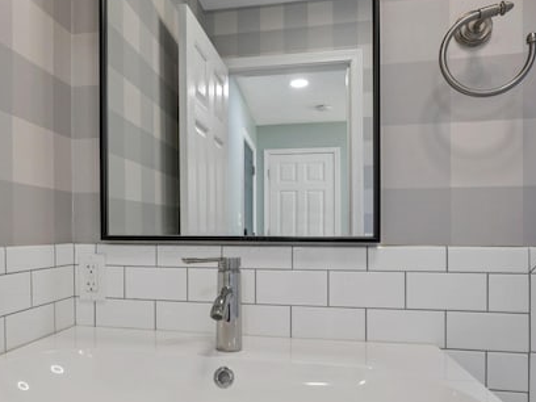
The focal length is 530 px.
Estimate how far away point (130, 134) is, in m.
1.156
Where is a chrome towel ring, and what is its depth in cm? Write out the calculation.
Location: (477, 37)
Edges: (480, 8), (485, 96)
Size in pixels = sqrt((485 - 480)^2 + (96 - 8)^2) = 88 px
Real size: about 16.5 cm
Depth = focal length * real size / size in pixels = 530 * 16.5 / 88 = 99.4 cm
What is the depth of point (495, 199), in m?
0.982
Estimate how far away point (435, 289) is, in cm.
99.9
